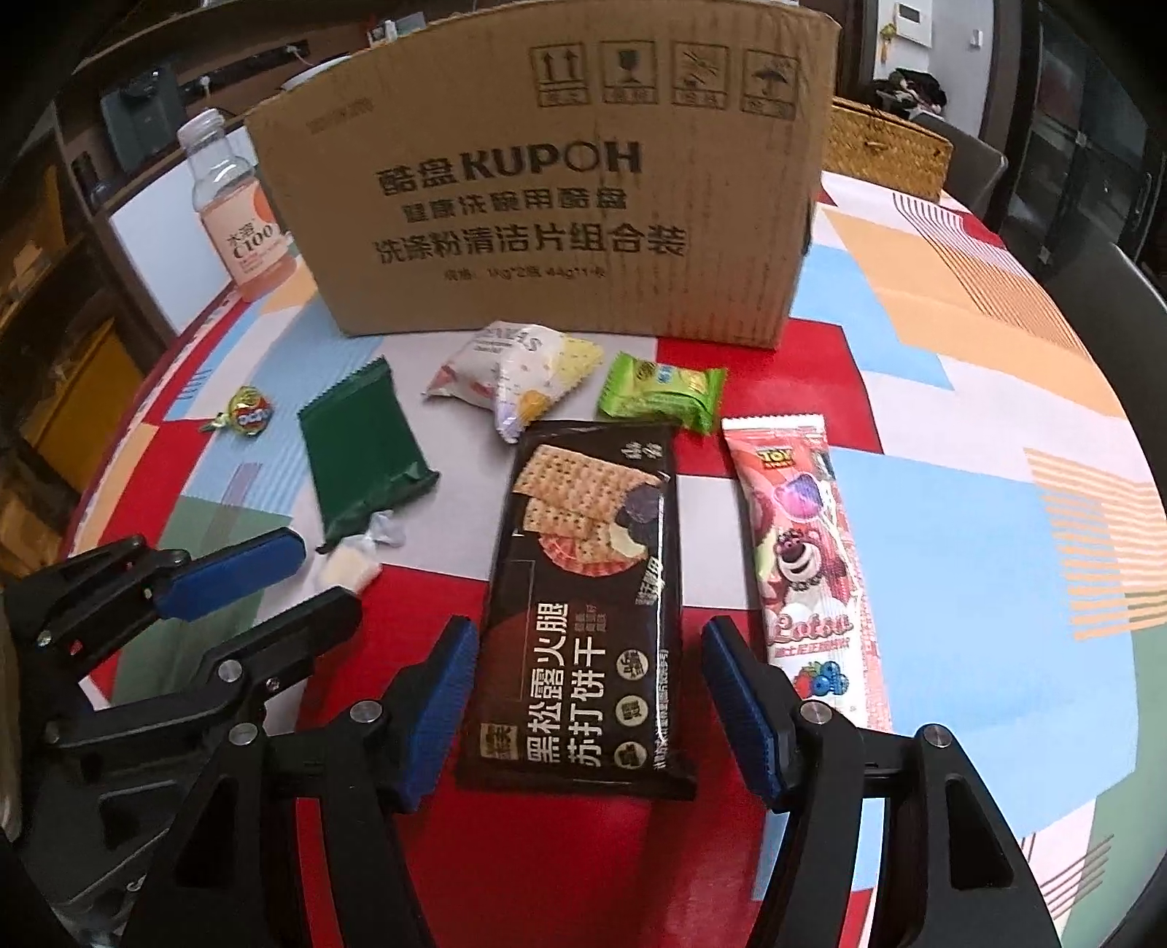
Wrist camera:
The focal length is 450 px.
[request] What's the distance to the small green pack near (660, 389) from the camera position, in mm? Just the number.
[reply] 159
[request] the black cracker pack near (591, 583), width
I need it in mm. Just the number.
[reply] 54
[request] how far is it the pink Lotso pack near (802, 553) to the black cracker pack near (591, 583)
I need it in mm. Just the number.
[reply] 63
